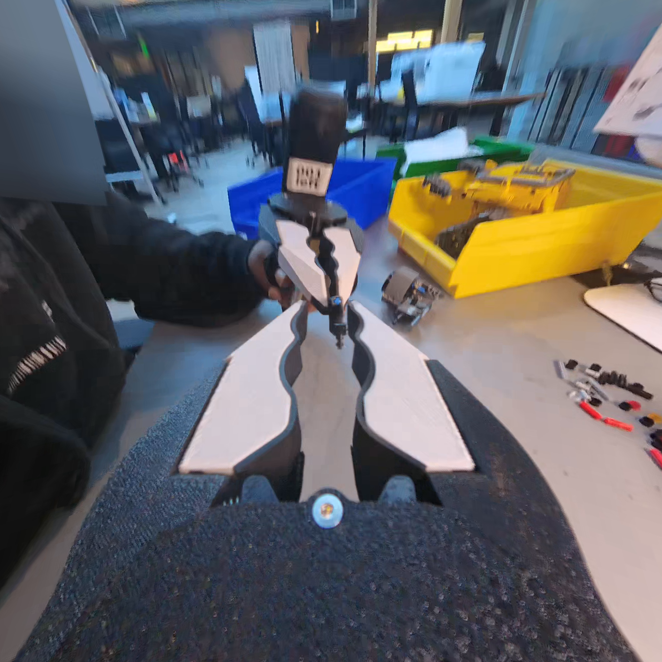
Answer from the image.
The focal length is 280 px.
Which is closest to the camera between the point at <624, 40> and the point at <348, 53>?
The point at <624, 40>.
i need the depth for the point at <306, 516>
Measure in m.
0.05 metres.
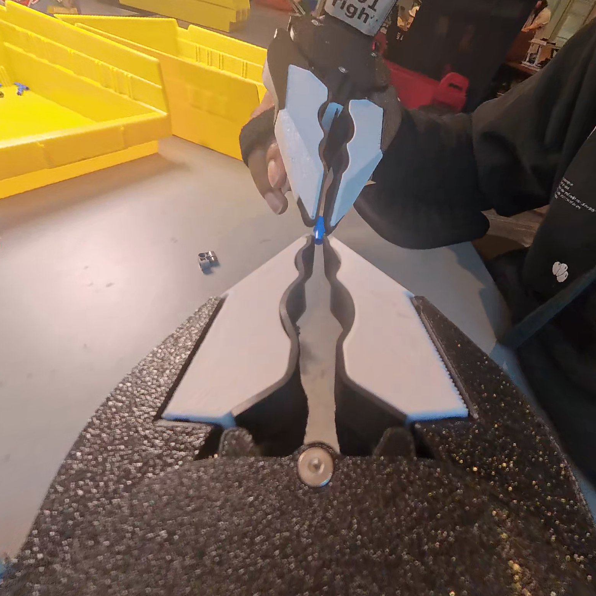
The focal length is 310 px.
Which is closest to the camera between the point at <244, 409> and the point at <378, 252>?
The point at <244, 409>.
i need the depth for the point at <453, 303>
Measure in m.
0.29 metres.
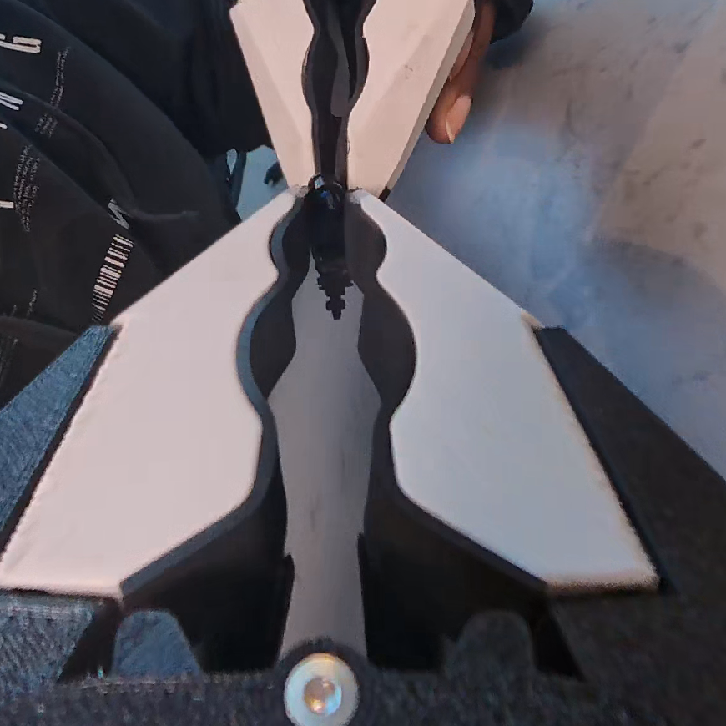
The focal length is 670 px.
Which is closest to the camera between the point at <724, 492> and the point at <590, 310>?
The point at <724, 492>.
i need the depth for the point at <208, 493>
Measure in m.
0.07 metres.
